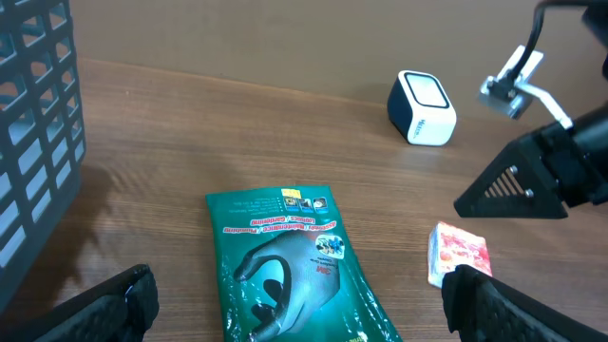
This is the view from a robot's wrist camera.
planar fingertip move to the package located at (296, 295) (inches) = left by 0.2, down by 4.9
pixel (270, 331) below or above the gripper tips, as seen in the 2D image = below
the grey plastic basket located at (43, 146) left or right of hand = left
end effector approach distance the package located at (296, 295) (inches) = 4.2
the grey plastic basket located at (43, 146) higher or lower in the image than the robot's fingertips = higher
